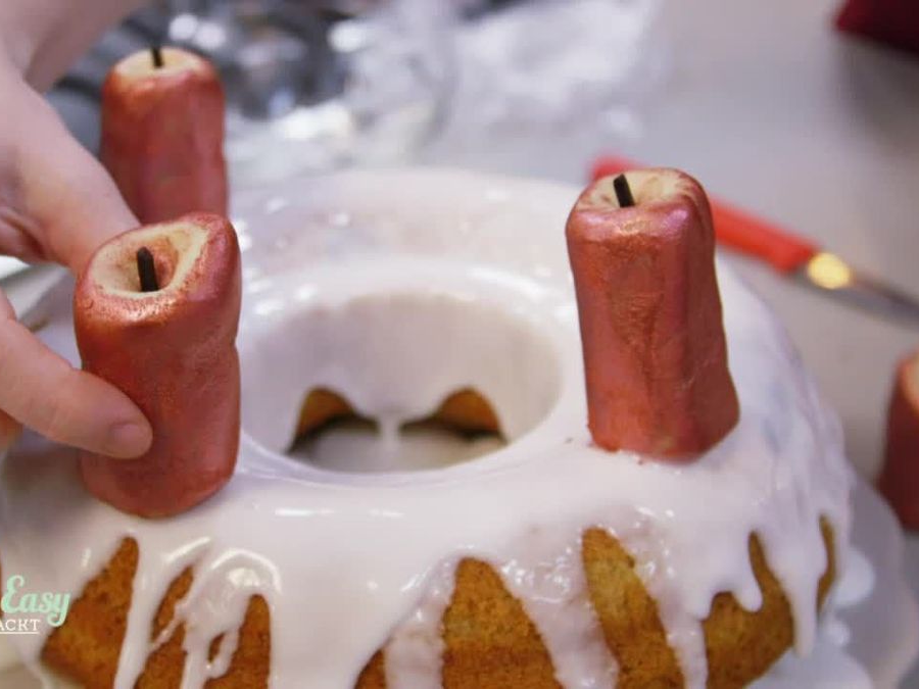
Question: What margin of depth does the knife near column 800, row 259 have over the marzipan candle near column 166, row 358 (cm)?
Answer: approximately 30.4 centimeters

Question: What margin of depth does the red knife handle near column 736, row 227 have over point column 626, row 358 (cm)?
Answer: approximately 29.7 centimeters

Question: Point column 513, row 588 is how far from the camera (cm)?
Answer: approximately 53.1 centimeters

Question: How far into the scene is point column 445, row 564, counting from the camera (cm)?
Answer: approximately 52.7 centimeters

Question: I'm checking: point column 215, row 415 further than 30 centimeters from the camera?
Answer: yes

